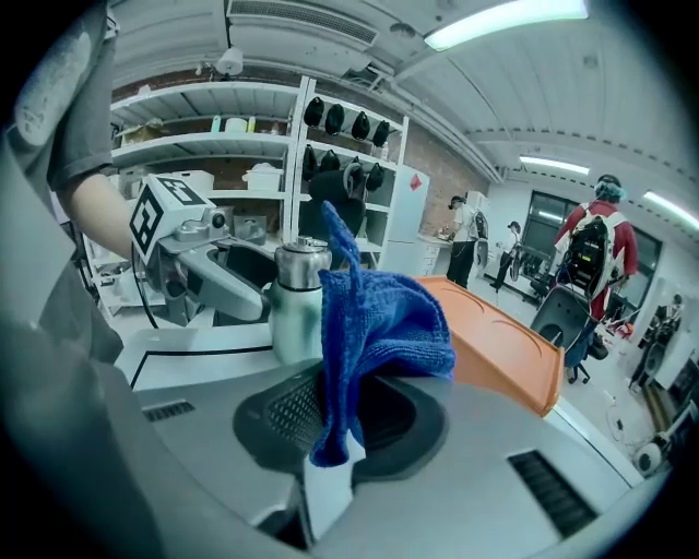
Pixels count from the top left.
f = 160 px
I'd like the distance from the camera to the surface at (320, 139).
5.2 ft
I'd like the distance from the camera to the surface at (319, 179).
2.3 ft
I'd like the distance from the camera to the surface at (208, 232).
0.5 ft
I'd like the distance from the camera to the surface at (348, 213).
1.9 ft
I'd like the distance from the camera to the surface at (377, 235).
5.8 ft
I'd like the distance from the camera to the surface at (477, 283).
10.0 ft
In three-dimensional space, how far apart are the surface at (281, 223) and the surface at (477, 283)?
12.6 ft
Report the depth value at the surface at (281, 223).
5.6 ft
